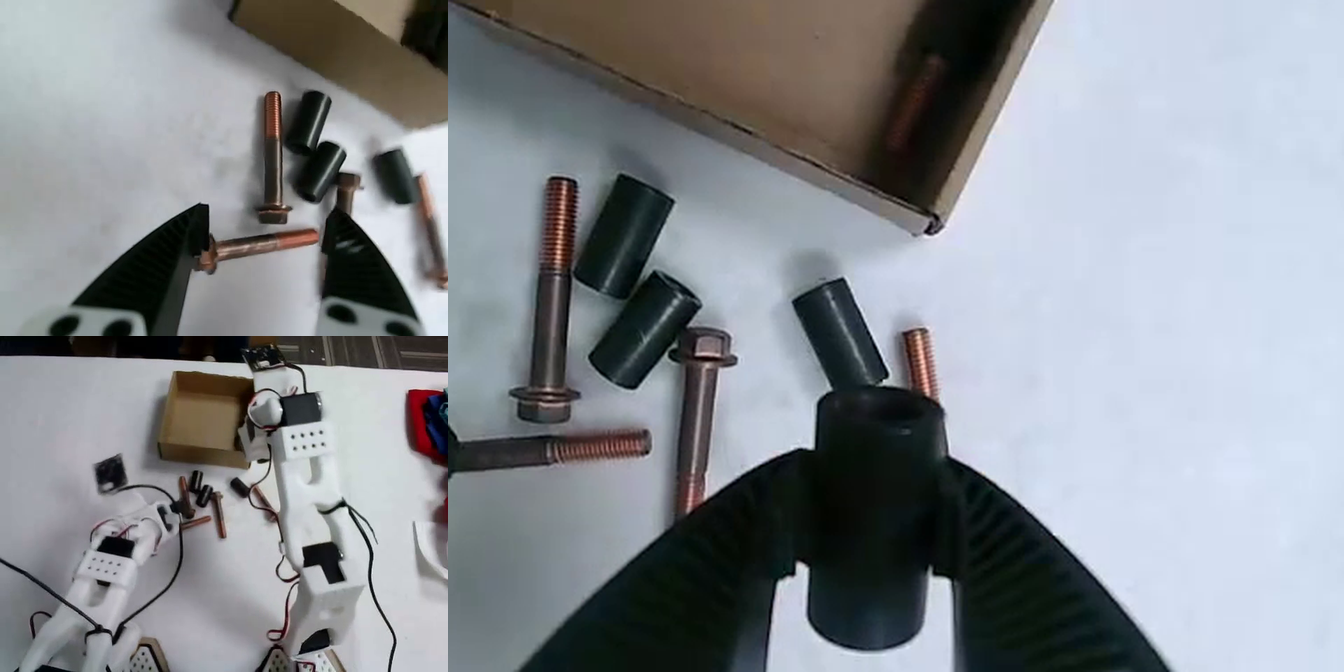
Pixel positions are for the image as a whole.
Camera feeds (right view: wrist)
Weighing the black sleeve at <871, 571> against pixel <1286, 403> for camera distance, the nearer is the black sleeve at <871, 571>.
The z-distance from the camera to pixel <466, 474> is 25 centimetres.
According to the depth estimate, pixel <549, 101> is 24 centimetres from the camera.
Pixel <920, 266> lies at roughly 25 centimetres from the camera.
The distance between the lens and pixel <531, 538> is 26 centimetres.
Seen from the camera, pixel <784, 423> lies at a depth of 25 centimetres.
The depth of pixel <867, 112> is 24 centimetres.
